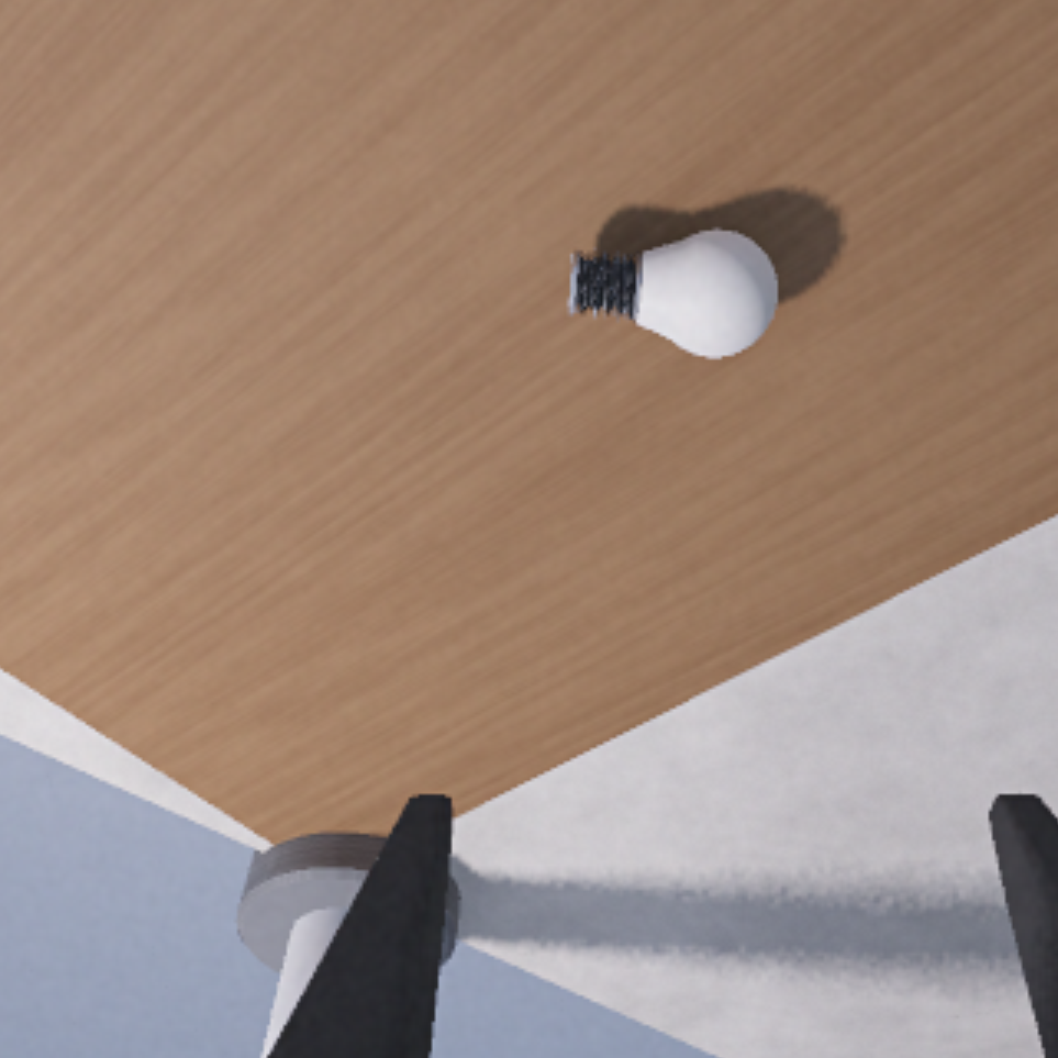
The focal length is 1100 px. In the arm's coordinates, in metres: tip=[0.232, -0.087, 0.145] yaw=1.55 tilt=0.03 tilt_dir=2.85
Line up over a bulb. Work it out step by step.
Bulb: pixel (683, 291)
Going straight down, the gripper lands at: (662, 255)
Gap right in the image ~ 0.005 m
Gap up in the image ~ -0.006 m
Image right, in the arm's axes = (cos(yaw), sin(yaw)) = (cos(1.55), sin(1.55)) = (0.021, 1.000)
Image up, in the arm's axes = (-sin(yaw), cos(yaw)) = (-1.000, 0.021)
Move = gap right * image right + gap up * image up = 0.005 * (0.021, 1.000) + (-0.006) * (-1.000, 0.021) = (0.006, 0.005) m
Target = tip + move = (0.232, -0.087) + (0.006, 0.005) = (0.238, -0.082) m
Distance to move = sqrt(0.006**2 + 0.005**2) = 0.008 m
Lined up to begin with (within 0.02 m)? 0.008 < 0.02, so yes
